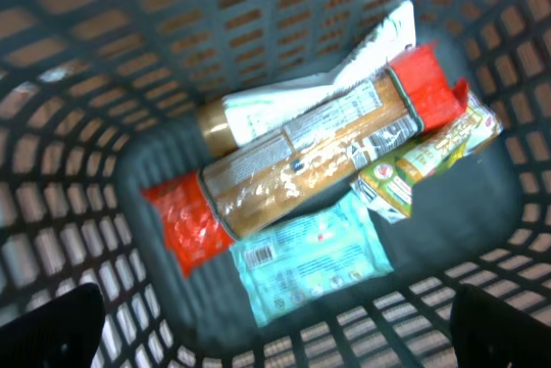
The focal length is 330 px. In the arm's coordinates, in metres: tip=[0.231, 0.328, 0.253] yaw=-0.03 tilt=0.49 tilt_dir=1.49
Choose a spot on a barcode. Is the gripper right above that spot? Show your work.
Barcode: at (260, 256)
Going straight down, the gripper lands at: (264, 228)
Gap right in the picture: about -0.004 m
Gap up in the picture: about -0.028 m
Picture right, in the arm's axes = (cos(yaw), sin(yaw)) = (cos(-0.03), sin(-0.03)) = (1.000, -0.030)
Picture up, in the arm's axes = (-sin(yaw), cos(yaw)) = (0.030, 1.000)
Move = gap right * picture right + gap up * picture up = -0.004 * (1.000, -0.030) + (-0.028) * (0.030, 1.000) = (-0.005, -0.028) m
Target = tip + move = (0.231, 0.328) + (-0.005, -0.028) = (0.226, 0.300) m
Length of the move = sqrt((-0.005)^2 + (-0.028)^2) = 0.028 m
Lined up (within 0.02 m)? 0.028 >= 0.02, so no
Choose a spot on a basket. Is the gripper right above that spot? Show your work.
Basket: at (81, 77)
Going straight down, the gripper lands at: (264, 228)
Gap right in the picture: about -0.108 m
Gap up in the picture: about 0.098 m
Picture right, in the arm's axes = (cos(yaw), sin(yaw)) = (cos(-0.03), sin(-0.03)) = (1.000, -0.030)
Picture up, in the arm's axes = (-sin(yaw), cos(yaw)) = (0.030, 1.000)
Move = gap right * picture right + gap up * picture up = -0.108 * (1.000, -0.030) + 0.098 * (0.030, 1.000) = (-0.105, 0.101) m
Target = tip + move = (0.231, 0.328) + (-0.105, 0.101) = (0.126, 0.429) m
Length of the move = sqrt((-0.105)^2 + 0.101^2) = 0.146 m
Lined up (within 0.02 m)? 0.146 >= 0.02, so no
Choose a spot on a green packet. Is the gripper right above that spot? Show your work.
Green packet: at (314, 255)
Going straight down, the gripper lands at: (264, 228)
Gap right in the picture: about 0.048 m
Gap up in the picture: about -0.026 m
Picture right, in the arm's axes = (cos(yaw), sin(yaw)) = (cos(-0.03), sin(-0.03)) = (1.000, -0.030)
Picture up, in the arm's axes = (-sin(yaw), cos(yaw)) = (0.030, 1.000)
Move = gap right * picture right + gap up * picture up = 0.048 * (1.000, -0.030) + (-0.026) * (0.030, 1.000) = (0.047, -0.027) m
Target = tip + move = (0.231, 0.328) + (0.047, -0.027) = (0.278, 0.301) m
Length of the move = sqrt(0.047^2 + (-0.027)^2) = 0.054 m
Lined up (within 0.02 m)? 0.054 >= 0.02, so no
